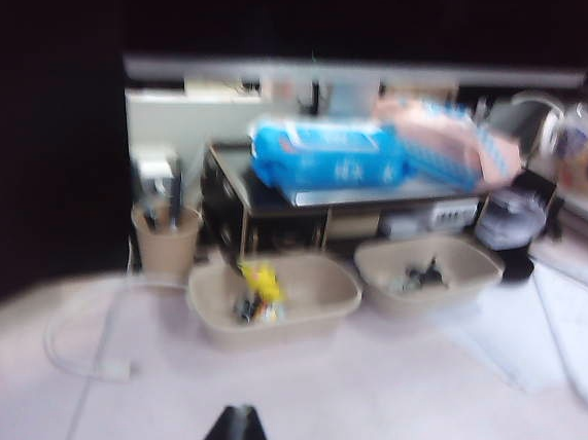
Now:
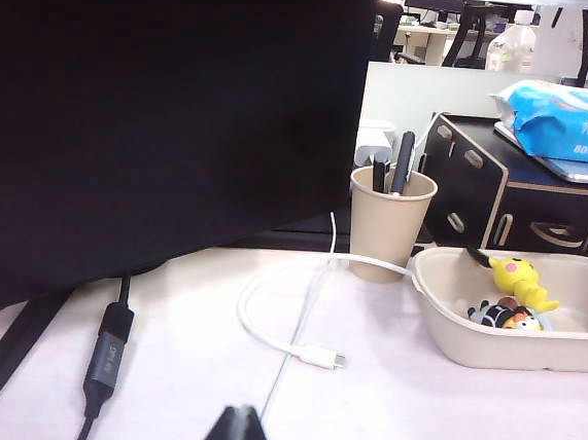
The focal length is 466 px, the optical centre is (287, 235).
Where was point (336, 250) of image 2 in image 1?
[131, 274]
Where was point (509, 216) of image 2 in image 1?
[254, 236]
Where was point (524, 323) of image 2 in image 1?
[266, 315]
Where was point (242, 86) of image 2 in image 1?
[15, 173]
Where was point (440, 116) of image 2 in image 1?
[208, 146]
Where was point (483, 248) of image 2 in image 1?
[241, 260]
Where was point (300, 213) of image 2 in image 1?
[92, 251]
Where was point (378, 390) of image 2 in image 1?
[164, 387]
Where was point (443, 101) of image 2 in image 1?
[214, 126]
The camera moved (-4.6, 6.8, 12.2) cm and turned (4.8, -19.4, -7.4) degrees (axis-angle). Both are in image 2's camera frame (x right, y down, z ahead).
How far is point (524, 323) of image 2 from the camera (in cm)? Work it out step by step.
Same point in image 1: (266, 315)
Lens distortion: small
Corrected for the turn = (266, 315) rotated by (-4.8, 19.4, 7.4) degrees = (415, 367)
Disparity in x = 415 − 524 = -109 px
Pixels from centre = 415 − 287 = 128 px
Depth = (focal length × move right − pixels from centre × move ahead) ÷ disparity = (466 × (-4.6) − 128 × 12.2) ÷ (-109) = (-2143.6 − 1561.6) ÷ (-109) = -3705.2 ÷ (-109) = 34.0 cm
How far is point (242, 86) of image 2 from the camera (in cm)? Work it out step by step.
Same point in image 1: (15, 173)
Lens distortion: small
Corrected for the turn = (15, 173) rotated by (-4.8, 19.4, 7.4) degrees = (205, 197)
Disparity in y = 197 − 86 = 111 px
Pixels from centre = 197 − 235 = -38 px
Depth = (focal length × move down − pixels from centre × move ahead) ÷ disparity = (466 × 6.8 − (-38) × 12.2) ÷ 111 = (3168.8 − (-463.6)) ÷ 111 = 3632.4 ÷ 111 = 32.7 cm
